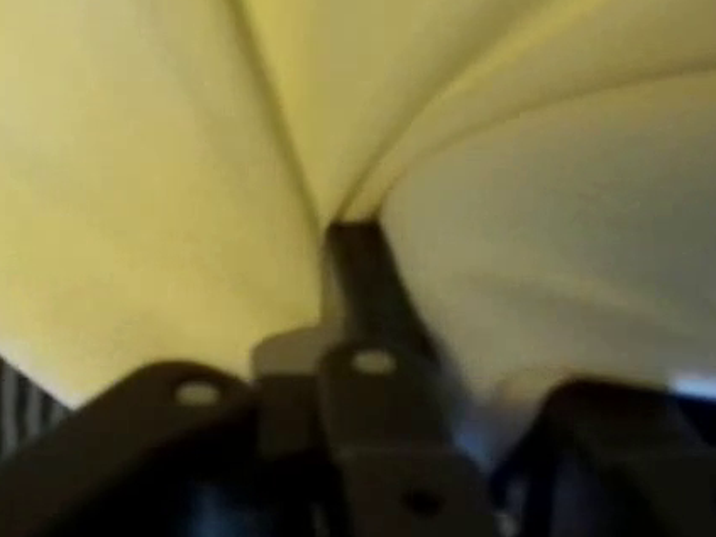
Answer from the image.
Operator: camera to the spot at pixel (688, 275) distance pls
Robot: I'd estimate 13.4 cm.
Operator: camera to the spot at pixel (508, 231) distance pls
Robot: I'd estimate 14.4 cm.
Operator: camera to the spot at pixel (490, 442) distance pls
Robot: I'd estimate 13.5 cm.
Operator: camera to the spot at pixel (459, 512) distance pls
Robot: I'd estimate 9.9 cm.
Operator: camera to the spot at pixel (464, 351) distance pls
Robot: I'd estimate 13.9 cm.
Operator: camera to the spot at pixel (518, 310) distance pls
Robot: I'd estimate 13.7 cm.
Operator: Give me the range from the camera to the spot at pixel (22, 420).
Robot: About 50.6 cm from the camera.
